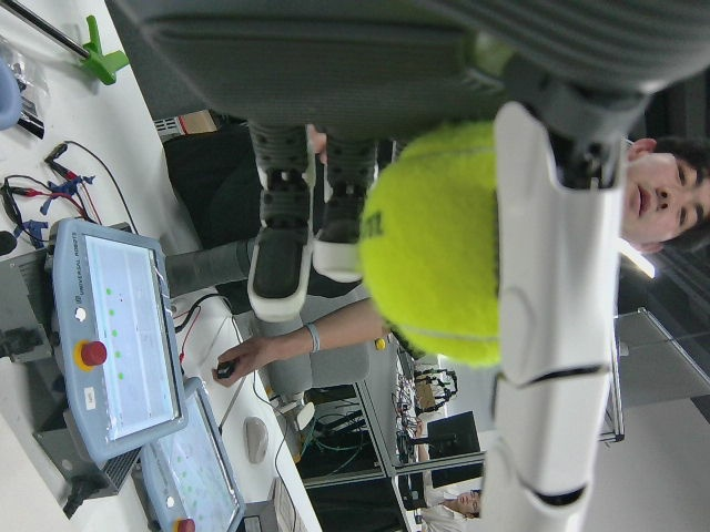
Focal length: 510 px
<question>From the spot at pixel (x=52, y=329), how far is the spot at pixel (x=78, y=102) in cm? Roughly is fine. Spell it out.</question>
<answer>Forty-four centimetres.</answer>
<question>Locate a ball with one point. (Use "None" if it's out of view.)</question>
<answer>(x=444, y=237)</answer>
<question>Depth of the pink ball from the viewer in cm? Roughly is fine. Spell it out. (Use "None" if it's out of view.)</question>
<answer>None</answer>
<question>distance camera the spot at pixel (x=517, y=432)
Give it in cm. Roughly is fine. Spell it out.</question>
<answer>Eight centimetres.</answer>
